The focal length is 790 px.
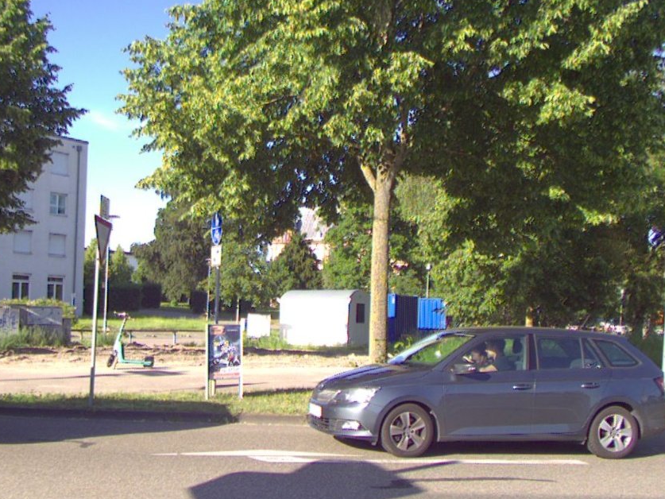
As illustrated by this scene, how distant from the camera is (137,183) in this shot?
12625 millimetres

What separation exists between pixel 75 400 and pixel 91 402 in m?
0.55

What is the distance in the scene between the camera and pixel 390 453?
872 centimetres

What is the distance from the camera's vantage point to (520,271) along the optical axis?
82.9 feet

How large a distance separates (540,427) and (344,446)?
217 cm

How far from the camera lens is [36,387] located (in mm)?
12961

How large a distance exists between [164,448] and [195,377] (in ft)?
24.8

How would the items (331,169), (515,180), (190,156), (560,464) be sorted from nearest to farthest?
(560,464) < (190,156) < (515,180) < (331,169)

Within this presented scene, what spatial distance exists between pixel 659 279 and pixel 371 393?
31431 millimetres

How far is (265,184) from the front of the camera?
13372 millimetres

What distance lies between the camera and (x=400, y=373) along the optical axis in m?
8.89

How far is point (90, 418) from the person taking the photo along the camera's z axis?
401 inches

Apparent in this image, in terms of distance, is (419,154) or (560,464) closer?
(560,464)

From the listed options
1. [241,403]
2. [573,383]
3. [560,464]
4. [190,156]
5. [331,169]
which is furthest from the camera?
[331,169]

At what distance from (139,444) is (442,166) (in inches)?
370

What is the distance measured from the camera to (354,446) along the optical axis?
9.03 metres

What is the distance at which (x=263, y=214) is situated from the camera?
50.7 ft

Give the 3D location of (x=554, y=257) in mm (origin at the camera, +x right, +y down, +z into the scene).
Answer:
(7248, 341, 28414)

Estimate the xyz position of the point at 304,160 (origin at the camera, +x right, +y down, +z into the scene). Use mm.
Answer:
(-601, -1732, 16281)

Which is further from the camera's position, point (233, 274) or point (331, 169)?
point (233, 274)

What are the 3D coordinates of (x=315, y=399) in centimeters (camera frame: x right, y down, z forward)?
(-22, 172, 948)

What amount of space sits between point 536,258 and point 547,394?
17.4 metres

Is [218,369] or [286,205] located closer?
[218,369]
